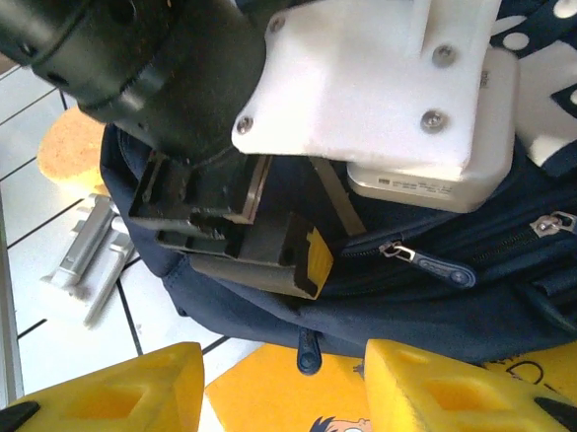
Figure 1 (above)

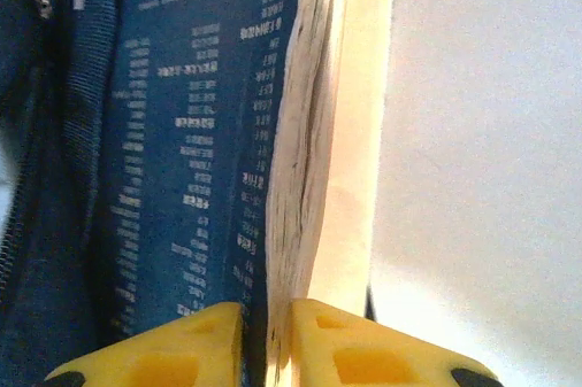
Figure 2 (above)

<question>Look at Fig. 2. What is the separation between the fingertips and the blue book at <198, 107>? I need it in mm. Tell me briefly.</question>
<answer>Something like 61 mm.</answer>
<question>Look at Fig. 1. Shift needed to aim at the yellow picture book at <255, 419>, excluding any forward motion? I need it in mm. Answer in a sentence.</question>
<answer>That's 13 mm to the left and 131 mm down.</answer>
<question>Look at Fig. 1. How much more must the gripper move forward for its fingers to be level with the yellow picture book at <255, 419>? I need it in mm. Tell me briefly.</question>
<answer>80 mm more.</answer>
